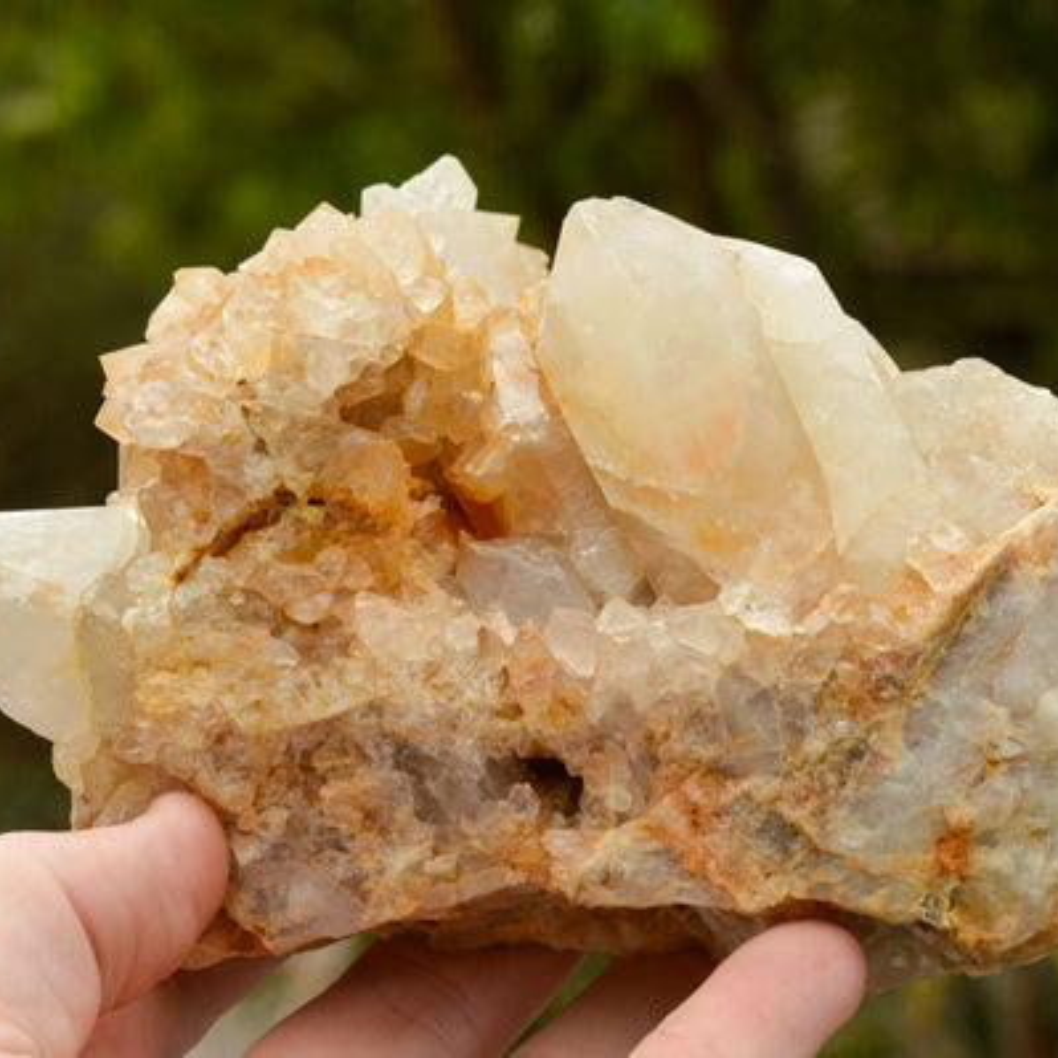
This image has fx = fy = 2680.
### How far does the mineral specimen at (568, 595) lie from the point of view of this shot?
around 12.1 inches

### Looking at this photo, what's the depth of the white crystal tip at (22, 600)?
around 12.0 inches

